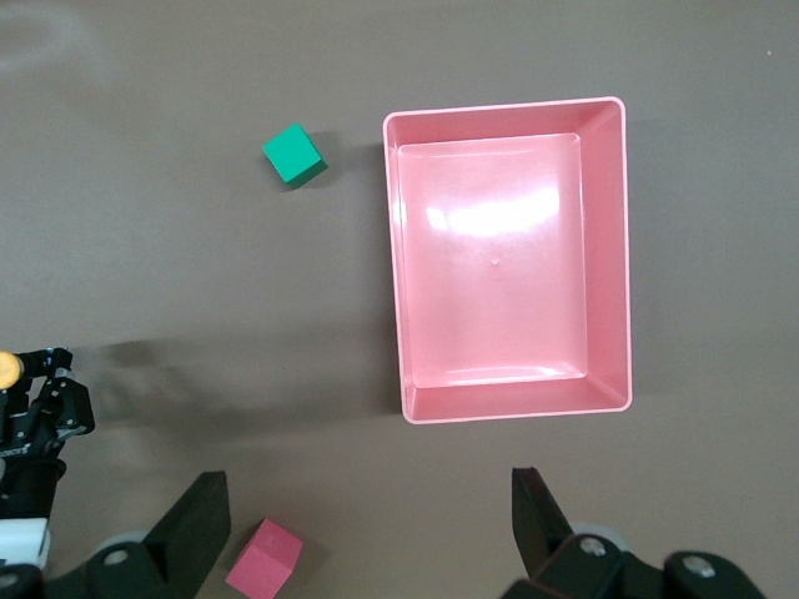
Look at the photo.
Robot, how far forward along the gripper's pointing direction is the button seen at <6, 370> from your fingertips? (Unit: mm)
Around 272 millimetres to go.

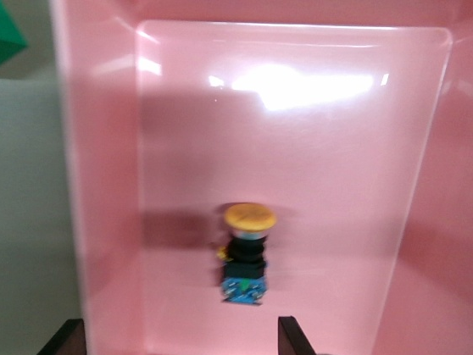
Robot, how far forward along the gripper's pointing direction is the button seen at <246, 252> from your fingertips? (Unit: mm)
Around 95 millimetres to go.

